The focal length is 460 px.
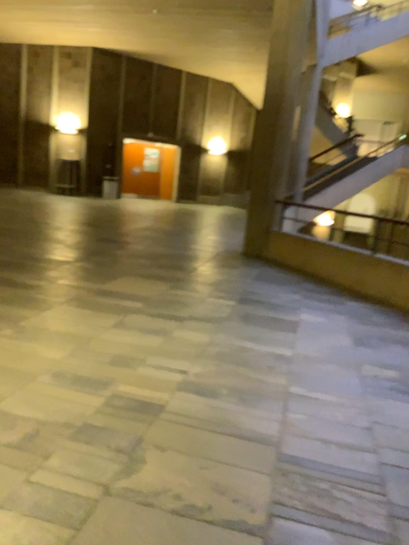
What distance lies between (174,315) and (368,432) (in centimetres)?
186

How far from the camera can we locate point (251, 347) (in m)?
3.21

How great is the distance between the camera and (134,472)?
179 centimetres

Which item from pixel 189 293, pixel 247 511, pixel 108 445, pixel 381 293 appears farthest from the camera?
pixel 381 293

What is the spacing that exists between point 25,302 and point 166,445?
225cm

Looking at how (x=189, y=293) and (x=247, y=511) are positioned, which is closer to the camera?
(x=247, y=511)

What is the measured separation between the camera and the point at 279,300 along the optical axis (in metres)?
4.47

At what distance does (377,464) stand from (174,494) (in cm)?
92

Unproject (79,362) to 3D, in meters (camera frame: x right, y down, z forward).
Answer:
(-0.75, 0.57, 2.74)

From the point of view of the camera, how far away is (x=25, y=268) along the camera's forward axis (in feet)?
15.7

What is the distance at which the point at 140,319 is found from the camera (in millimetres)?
3572

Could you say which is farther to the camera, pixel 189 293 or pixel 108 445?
pixel 189 293

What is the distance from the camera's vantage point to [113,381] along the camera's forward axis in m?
2.53

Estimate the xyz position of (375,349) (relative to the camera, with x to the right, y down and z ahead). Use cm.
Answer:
(129, 62, 345)

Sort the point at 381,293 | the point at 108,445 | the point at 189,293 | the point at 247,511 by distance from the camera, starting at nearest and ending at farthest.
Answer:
the point at 247,511, the point at 108,445, the point at 189,293, the point at 381,293

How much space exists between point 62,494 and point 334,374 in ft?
6.02

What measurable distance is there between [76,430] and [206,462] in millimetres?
603

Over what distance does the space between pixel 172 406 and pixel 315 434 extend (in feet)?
2.33

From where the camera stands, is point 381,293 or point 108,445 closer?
point 108,445

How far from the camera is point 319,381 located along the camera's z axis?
2.78m

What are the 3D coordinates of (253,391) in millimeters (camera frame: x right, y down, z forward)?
(278, 700, 2557)

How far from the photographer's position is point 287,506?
1683 millimetres

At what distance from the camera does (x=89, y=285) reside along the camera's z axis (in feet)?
14.4
